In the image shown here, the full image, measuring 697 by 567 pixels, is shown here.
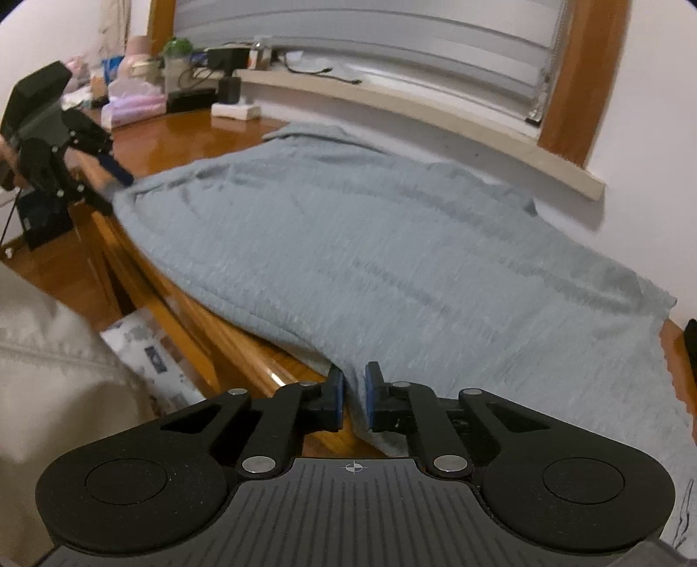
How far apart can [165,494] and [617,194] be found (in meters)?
0.515

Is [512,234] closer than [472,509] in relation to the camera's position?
No

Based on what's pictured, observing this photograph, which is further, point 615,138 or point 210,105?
point 210,105

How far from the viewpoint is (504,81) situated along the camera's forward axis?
41.5 centimetres

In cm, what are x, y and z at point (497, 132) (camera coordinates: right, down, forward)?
(18.8, -21.8, 37.5)

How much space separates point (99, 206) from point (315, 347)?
291mm

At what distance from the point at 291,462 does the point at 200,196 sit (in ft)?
1.075

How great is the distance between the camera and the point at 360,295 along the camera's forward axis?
23.2 cm

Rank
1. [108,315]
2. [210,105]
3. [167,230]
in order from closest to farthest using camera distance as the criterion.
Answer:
[167,230] < [210,105] < [108,315]

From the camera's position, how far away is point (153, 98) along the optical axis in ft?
1.842

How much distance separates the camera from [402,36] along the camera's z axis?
1.547 feet

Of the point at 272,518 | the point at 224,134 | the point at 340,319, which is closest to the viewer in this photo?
the point at 272,518

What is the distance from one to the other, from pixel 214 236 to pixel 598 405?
0.334m

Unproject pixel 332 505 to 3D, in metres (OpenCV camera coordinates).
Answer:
(-0.004, 0.035, 0.045)

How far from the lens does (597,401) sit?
7.09 inches

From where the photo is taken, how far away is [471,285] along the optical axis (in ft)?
0.876

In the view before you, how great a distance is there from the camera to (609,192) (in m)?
0.337

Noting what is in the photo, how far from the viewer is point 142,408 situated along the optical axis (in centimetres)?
20.9

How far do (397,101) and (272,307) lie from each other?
403mm

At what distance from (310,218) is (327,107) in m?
0.386

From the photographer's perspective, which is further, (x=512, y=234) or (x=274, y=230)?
(x=512, y=234)

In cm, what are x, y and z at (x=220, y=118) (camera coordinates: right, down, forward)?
(-31.2, -39.2, 61.0)

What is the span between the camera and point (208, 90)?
648mm
